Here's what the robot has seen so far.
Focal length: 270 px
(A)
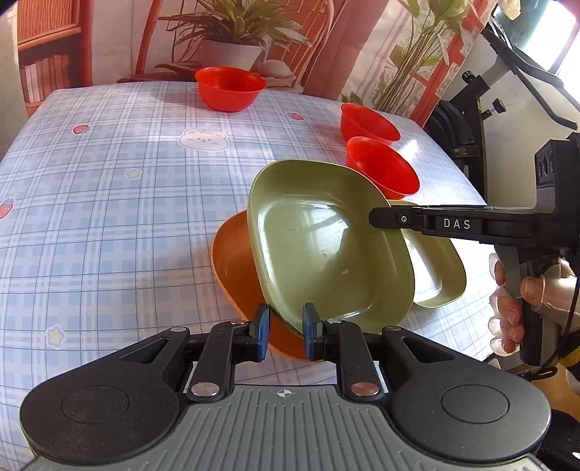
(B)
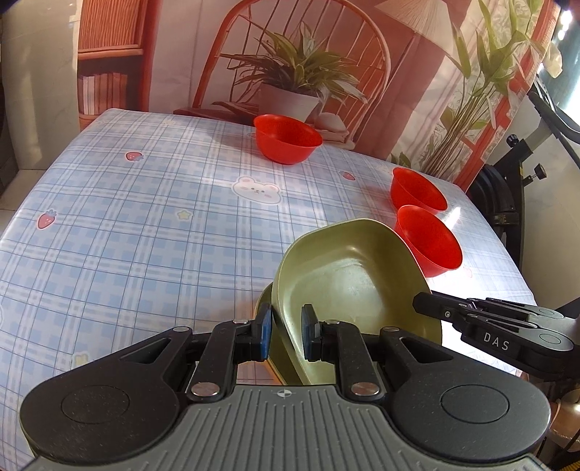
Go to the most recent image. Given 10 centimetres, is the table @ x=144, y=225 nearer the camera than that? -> No.
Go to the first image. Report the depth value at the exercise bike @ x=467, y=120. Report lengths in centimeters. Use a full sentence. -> Relative to the camera, the exercise bike @ x=467, y=120 sits at a depth of 75.1 centimetres.
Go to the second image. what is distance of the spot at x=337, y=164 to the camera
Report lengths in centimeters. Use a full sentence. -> The camera sees the spot at x=337, y=164 at a depth of 48.8 centimetres.
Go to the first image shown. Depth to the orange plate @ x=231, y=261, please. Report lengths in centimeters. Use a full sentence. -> In camera coordinates, the orange plate @ x=231, y=261 has a depth of 21.3 centimetres.
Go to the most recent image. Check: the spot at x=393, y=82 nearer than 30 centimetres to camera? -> No.
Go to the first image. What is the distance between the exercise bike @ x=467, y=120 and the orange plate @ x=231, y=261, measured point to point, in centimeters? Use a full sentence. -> The straight-line distance between the exercise bike @ x=467, y=120 and the orange plate @ x=231, y=261 is 101.4 centimetres.
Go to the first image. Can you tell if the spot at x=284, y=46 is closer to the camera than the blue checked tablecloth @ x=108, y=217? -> No.
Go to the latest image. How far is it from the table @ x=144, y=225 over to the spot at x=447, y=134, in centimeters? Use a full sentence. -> The Euclidean distance from the table @ x=144, y=225 to the spot at x=447, y=134 measures 80.2 centimetres.
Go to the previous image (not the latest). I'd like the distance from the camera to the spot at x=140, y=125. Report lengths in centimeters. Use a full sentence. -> Looking through the camera, the spot at x=140, y=125 is about 31.6 centimetres away.
